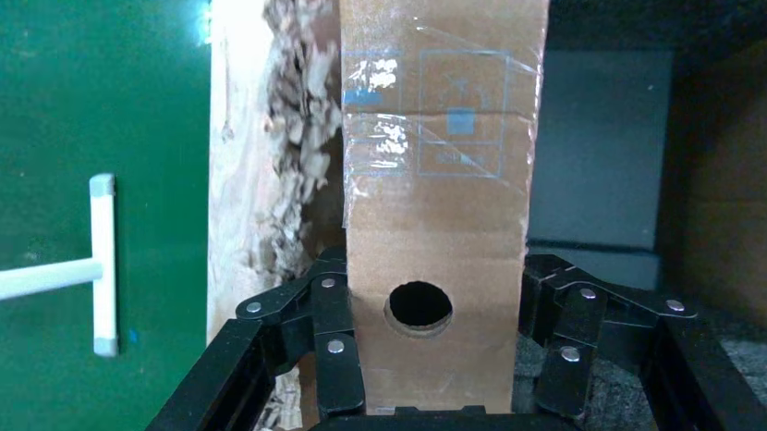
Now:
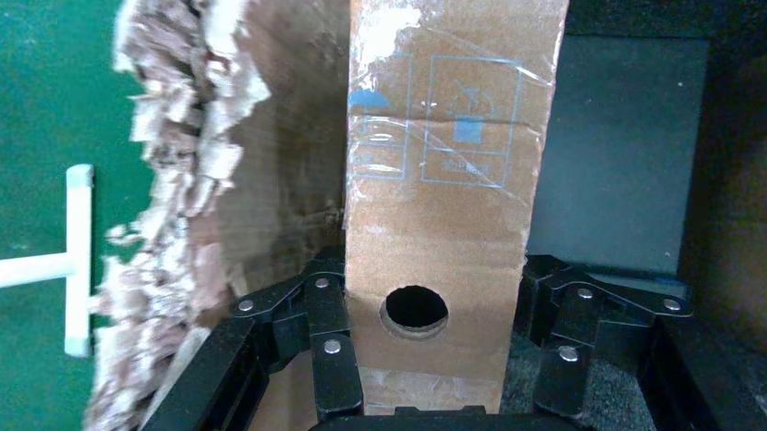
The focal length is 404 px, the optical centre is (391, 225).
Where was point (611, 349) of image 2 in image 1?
on the gripper
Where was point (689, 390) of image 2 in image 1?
on the gripper
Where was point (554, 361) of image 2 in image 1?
on the gripper
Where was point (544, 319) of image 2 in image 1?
on the gripper
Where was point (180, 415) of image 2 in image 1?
on the gripper
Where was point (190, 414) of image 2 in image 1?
on the gripper
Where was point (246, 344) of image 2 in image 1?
on the gripper
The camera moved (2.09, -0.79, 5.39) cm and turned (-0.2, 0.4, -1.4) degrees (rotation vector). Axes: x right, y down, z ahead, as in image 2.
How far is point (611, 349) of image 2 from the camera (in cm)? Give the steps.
Same point in image 1: it moves with the camera, so can't triangulate
Estimated depth ≈ 11.2 cm
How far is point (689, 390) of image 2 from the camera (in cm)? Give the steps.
Same point in image 1: it moves with the camera, so can't triangulate
Estimated depth ≈ 8.5 cm
